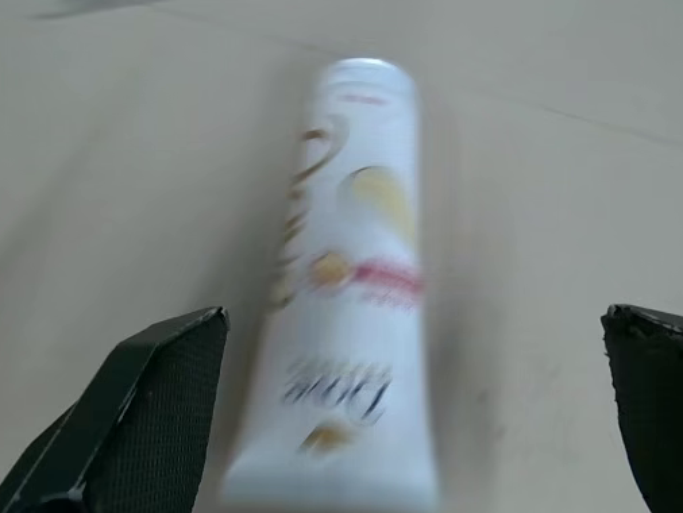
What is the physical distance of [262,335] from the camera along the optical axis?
165 mm

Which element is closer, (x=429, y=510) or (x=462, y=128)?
(x=429, y=510)

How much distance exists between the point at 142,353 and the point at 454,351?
0.117 m

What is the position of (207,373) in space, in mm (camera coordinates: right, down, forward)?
(-23, 20, 92)

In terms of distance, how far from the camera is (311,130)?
0.686 feet

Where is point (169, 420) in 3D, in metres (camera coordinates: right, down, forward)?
(-0.024, 0.023, 0.074)

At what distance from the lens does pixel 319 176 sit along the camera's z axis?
0.189m

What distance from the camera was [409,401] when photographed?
0.498 feet

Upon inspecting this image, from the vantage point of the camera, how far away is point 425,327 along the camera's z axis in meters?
0.175

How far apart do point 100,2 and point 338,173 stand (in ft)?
0.524

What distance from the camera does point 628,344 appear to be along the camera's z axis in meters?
0.089

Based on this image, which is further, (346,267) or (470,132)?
(470,132)

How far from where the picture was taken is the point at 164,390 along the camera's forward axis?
7.4cm

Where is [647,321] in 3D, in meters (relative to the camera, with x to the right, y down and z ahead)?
(0.050, 0.011, 0.084)

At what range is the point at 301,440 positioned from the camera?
0.452 ft

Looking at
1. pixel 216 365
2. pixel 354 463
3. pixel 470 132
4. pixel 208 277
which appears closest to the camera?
pixel 216 365

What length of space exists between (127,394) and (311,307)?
9.4cm

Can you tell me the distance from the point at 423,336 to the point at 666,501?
101 millimetres

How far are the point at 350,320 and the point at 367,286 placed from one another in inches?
0.51

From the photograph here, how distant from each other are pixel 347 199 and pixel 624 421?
0.375 feet

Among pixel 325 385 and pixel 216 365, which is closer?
pixel 216 365

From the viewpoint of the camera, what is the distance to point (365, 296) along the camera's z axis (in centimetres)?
16.2

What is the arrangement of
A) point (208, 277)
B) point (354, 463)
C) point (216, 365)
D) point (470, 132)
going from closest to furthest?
point (216, 365) → point (354, 463) → point (208, 277) → point (470, 132)
